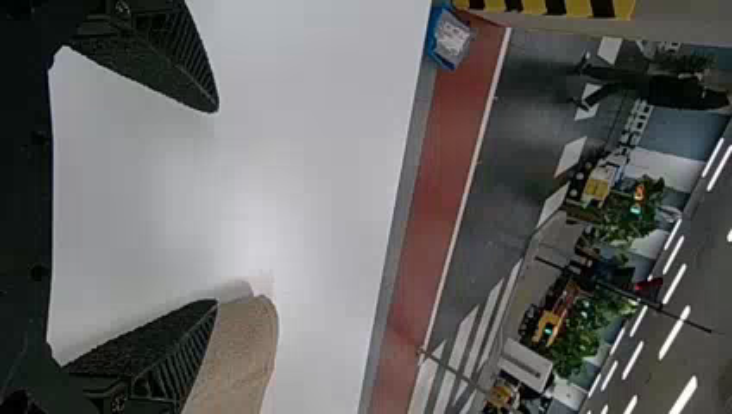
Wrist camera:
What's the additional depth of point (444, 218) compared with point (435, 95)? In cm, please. ~75.3 cm
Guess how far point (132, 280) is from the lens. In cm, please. ~25.3 cm
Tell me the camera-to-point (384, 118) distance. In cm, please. ~41.4 cm
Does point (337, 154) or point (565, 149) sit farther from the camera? point (565, 149)
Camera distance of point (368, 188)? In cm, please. ~43.9 cm
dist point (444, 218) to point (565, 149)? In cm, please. ~400.1 cm
